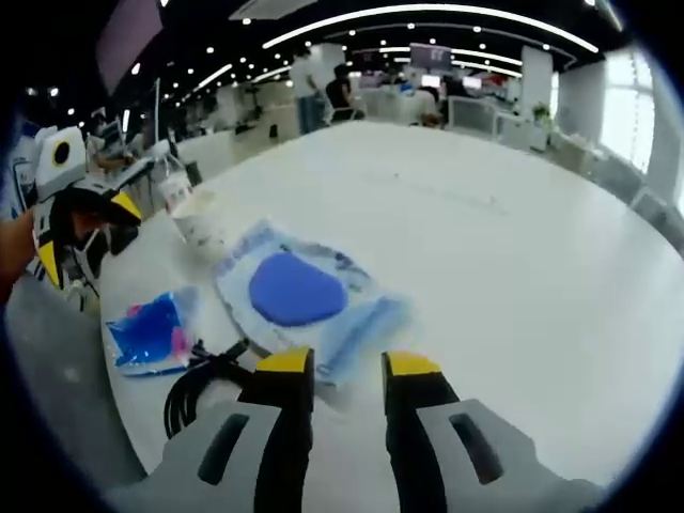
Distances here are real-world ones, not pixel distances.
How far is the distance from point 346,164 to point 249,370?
1.515 feet

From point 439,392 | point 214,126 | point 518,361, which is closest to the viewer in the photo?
point 439,392

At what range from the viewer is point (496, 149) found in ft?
2.013

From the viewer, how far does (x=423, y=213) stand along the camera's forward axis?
1.041ft

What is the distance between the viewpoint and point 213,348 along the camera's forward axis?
0.582ft

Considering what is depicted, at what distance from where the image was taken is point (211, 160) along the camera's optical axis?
1632 millimetres

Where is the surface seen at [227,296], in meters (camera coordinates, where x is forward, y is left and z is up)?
(0.216, 0.127, -0.047)

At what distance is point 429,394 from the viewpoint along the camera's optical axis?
66 millimetres

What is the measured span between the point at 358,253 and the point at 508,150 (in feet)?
2.590

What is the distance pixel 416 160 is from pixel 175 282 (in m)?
0.540

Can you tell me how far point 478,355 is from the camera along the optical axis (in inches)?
5.99

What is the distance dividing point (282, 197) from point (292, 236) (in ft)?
0.477

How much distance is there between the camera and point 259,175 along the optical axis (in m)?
0.509

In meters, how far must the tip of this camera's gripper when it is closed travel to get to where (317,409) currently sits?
0.069

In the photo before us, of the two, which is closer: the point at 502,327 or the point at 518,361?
the point at 518,361

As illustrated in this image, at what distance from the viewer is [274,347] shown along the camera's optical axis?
163 mm

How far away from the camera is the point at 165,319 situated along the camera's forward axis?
17.1 cm

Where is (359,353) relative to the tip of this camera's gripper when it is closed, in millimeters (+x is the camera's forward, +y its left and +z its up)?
(26, 2, -18)

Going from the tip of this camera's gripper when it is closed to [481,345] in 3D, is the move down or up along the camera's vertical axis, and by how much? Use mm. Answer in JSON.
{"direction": "down", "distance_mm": 25}

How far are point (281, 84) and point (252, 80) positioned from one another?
716 millimetres

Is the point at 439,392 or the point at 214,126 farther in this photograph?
the point at 214,126

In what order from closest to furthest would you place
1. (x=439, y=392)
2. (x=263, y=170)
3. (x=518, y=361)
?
(x=439, y=392) < (x=518, y=361) < (x=263, y=170)

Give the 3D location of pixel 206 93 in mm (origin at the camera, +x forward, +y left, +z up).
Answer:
(3373, 3090, 3531)

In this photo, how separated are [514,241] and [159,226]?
685 millimetres

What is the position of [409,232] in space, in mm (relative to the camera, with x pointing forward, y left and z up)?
(284, -82, 26)

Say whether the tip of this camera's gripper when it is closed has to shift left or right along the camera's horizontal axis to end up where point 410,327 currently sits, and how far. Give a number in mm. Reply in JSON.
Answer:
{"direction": "right", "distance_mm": 45}

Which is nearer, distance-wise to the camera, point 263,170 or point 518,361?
point 518,361
